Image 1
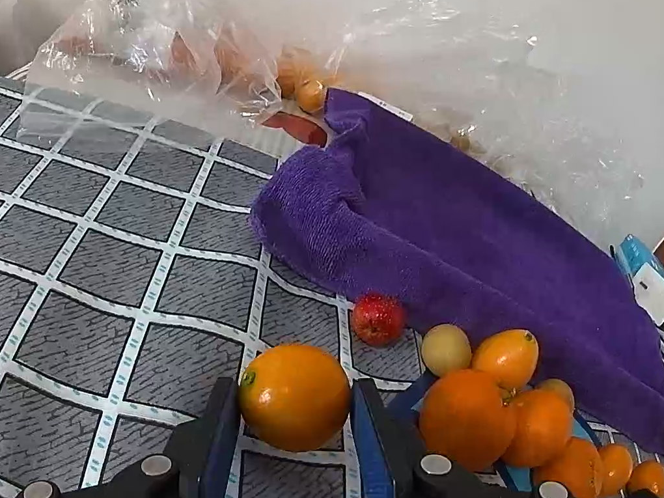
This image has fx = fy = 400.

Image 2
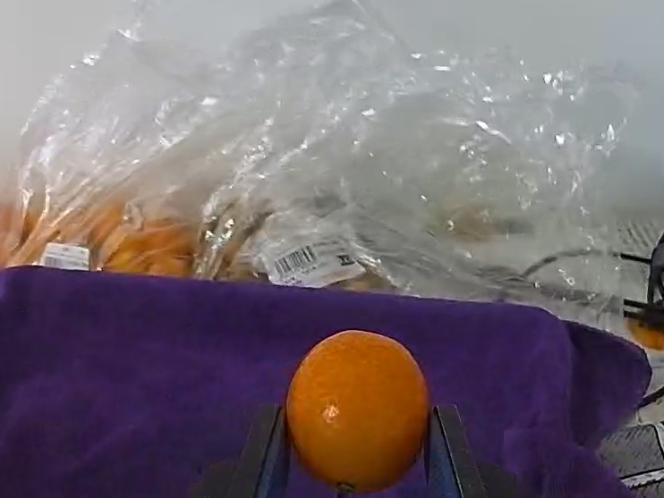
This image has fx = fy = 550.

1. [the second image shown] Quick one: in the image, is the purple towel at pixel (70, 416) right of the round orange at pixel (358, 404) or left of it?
Left
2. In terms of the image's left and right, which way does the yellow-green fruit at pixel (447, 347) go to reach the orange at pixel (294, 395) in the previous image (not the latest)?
Left
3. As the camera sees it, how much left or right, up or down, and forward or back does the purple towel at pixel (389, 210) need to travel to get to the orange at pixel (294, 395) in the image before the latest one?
Left 6.3 centimeters, down 8.1 centimeters, back 15.1 centimeters
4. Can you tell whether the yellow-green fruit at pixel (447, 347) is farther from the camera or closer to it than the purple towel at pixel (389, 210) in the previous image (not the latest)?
Closer
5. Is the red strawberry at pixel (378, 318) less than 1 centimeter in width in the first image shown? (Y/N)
N
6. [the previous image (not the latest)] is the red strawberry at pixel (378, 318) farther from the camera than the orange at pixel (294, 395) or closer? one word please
Farther
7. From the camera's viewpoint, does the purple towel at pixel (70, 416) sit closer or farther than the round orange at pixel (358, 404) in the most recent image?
Farther
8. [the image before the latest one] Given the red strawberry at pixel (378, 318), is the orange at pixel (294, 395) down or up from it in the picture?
Down
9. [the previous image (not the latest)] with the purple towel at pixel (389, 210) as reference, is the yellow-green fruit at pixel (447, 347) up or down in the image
Down
